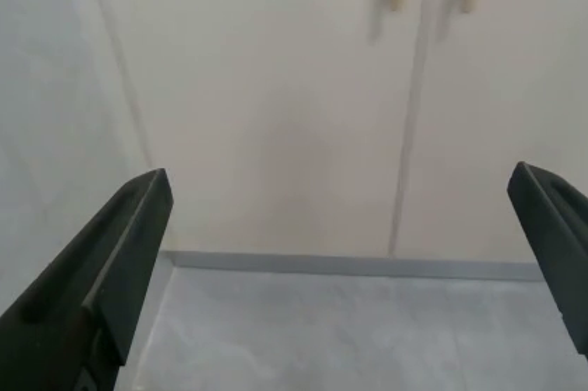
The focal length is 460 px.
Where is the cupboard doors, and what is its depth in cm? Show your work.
Position in the image: (281, 98)
Edge pixels: (139, 100), (407, 100)
Size in pixels = 407 − 139 = 268 px
True size ≈ 37.2 cm
Depth = focal length × true size / size in pixels = 460 × 37.2 / 268 = 63.9 cm
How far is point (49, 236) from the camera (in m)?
0.54
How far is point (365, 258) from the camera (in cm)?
82.2
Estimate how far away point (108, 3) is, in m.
0.55
